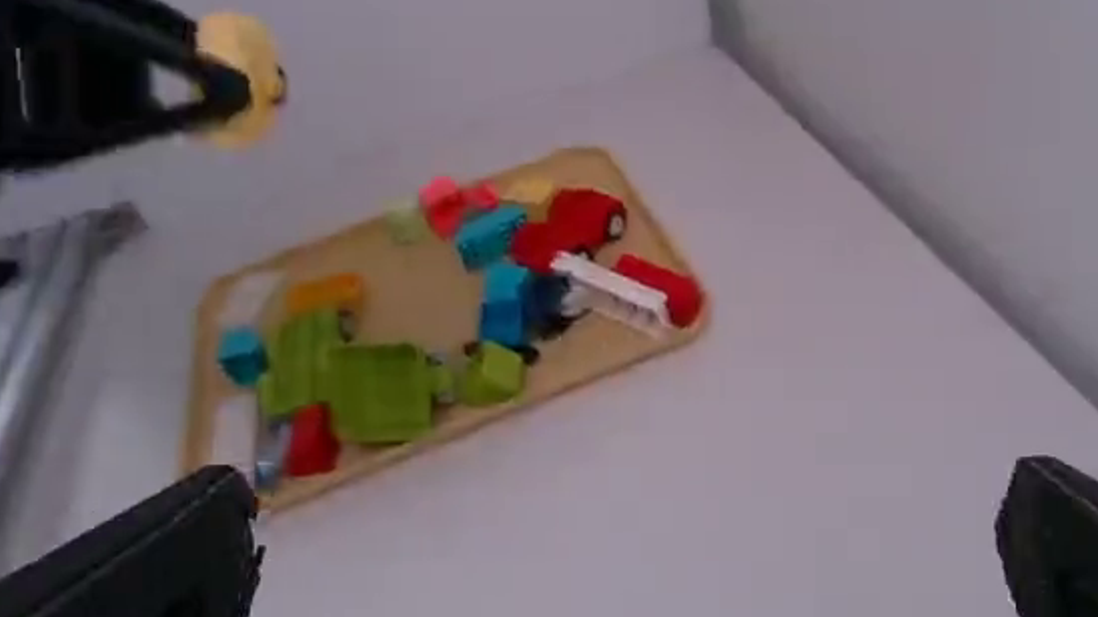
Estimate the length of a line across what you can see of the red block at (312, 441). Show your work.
Physical size ≈ 4.4 cm
Opposite edges: (312, 405), (312, 473)
Apparent size = 473 - 405 = 68 px
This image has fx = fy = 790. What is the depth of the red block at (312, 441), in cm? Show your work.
Distance from the camera = focal length × physical size / apparent size = 790 × 4.4 / 68 = 51.1 cm
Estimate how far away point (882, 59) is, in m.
0.612
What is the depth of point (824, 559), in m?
0.420
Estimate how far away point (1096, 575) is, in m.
0.076
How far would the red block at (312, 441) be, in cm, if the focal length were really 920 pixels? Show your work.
Distance from the camera = focal length × physical size / apparent size = 920 × 4.4 / 68 = 59.5 cm
